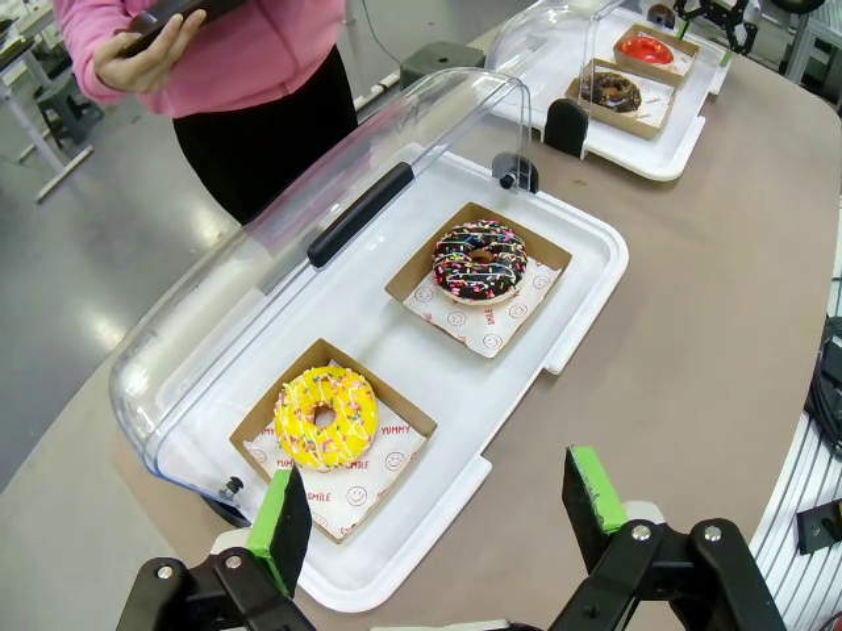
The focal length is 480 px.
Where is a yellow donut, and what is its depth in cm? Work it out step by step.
Pixel: (337, 388)
Opposite edges: (326, 367), (326, 469)
Size in the image = 469 - 367 = 102 px
Actual size: about 9.1 cm
Depth = focal length * actual size / size in the image = 480 * 9.1 / 102 = 42.8 cm
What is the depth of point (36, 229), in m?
2.127
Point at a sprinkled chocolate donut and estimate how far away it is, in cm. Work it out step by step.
Pixel: (480, 257)
Opposite edges: (433, 261), (526, 261)
Size in the image = 526 - 433 = 93 px
Actual size: about 9.1 cm
Depth = focal length * actual size / size in the image = 480 * 9.1 / 93 = 47.0 cm
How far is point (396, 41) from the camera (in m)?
2.375
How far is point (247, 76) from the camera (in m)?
0.617
